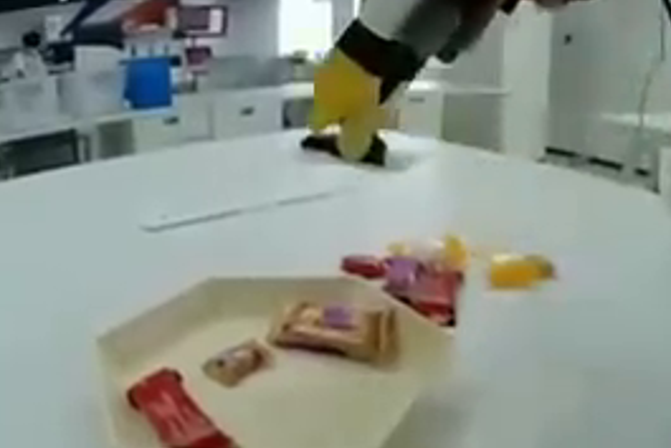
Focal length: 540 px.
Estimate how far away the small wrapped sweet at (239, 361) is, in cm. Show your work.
Real size ≈ 4.0 cm
Edge pixels: (211, 379), (265, 346)
Size in pixels = √((265 - 211)² + (379 - 346)²) = 63 px
Depth = focal length × real size / size in pixels = 540 × 4.0 / 63 = 34.3 cm
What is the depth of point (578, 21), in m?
4.304
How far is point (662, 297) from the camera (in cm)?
43.3
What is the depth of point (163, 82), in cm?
237.3
